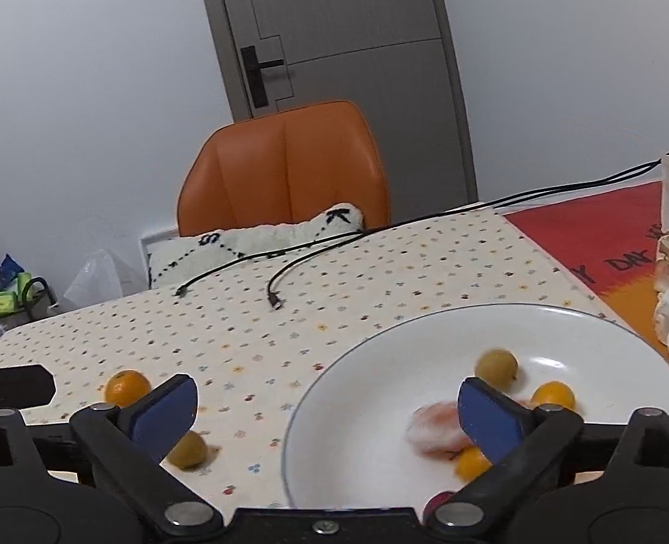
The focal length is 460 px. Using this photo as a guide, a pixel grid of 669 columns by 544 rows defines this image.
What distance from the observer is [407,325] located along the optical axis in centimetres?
29.8

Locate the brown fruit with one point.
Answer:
[187,450]

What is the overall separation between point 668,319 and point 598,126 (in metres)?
0.88

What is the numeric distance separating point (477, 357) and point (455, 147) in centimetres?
165.9

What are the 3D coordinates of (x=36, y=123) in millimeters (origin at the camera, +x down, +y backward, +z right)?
(-610, -1533, -1220)

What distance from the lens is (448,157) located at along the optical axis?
180.4cm

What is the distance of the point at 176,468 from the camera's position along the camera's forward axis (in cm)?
27.0

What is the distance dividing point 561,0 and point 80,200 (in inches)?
71.88

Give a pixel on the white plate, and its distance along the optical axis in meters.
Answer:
(362, 407), 0.265 meters

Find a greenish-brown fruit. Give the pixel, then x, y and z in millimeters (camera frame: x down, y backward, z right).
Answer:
(496, 367), at (56, -258, 96)

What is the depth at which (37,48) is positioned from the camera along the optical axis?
1418mm

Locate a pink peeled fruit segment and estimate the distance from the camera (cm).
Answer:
(436, 428), 22.4 cm

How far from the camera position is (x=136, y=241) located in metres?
1.78

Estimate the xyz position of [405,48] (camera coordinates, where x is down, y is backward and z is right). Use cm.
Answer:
(-86.1, -162.2, 27.5)

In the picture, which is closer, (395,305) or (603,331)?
(603,331)

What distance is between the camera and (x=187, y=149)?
5.497ft

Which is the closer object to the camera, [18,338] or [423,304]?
[423,304]

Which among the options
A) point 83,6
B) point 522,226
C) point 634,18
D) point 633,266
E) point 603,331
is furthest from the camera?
point 83,6

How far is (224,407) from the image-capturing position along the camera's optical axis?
0.32 metres

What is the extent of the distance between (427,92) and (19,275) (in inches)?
73.15

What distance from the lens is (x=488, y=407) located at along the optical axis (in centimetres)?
10.9
